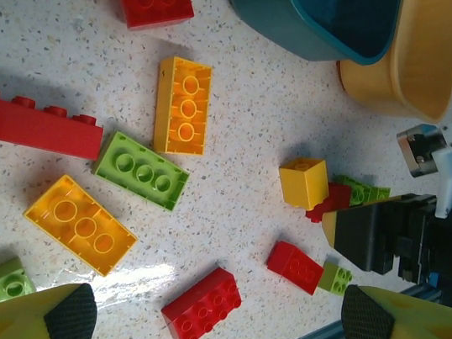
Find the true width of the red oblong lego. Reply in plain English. About 3.6 centimetres.
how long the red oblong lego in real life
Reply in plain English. Roughly 6.4 centimetres at its longest.
